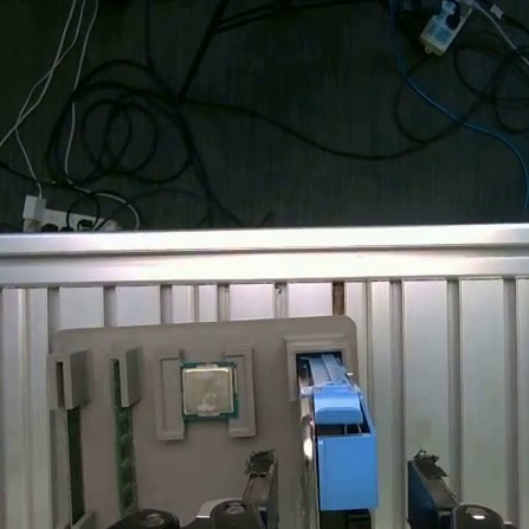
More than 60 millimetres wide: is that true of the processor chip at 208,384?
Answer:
no
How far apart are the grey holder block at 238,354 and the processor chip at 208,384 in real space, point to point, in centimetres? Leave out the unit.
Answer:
3
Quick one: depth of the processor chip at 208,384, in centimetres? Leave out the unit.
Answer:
30
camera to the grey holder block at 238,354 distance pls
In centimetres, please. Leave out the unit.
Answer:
31
